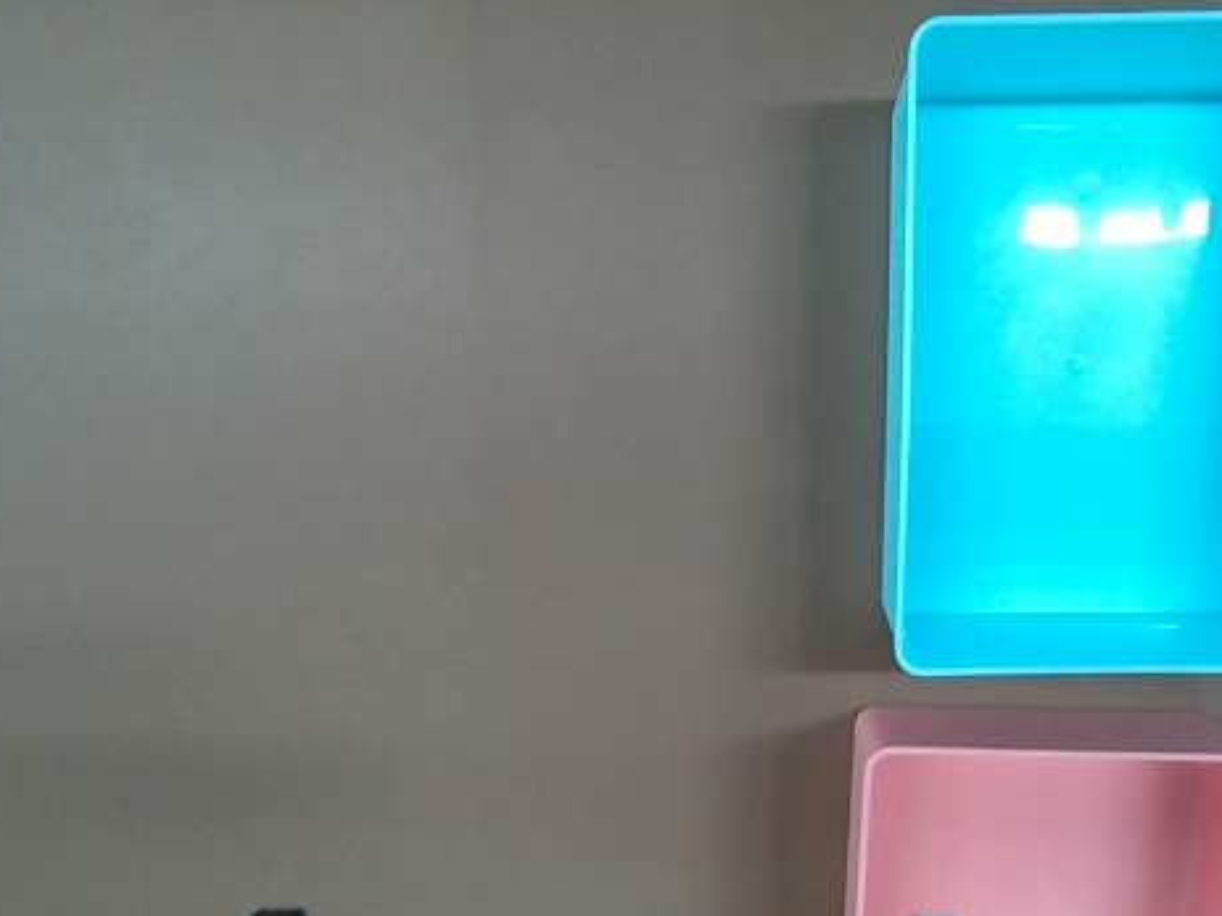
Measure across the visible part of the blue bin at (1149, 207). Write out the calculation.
Real size ≈ 32.4 cm
Edges: (1147, 668), (1161, 14)
Apparent size = sqrt((1161 - 1147)^2 + (668 - 14)^2) = 654 px
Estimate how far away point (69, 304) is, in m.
0.60
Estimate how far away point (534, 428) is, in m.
0.61
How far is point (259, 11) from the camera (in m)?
0.57
